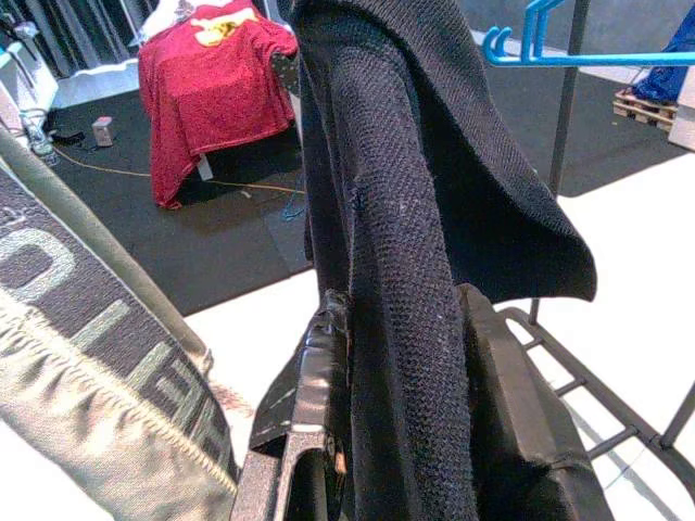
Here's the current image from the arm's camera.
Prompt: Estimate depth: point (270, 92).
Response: 1.362 metres.

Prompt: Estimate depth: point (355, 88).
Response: 0.088 metres.

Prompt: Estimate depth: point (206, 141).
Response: 1.356 metres.

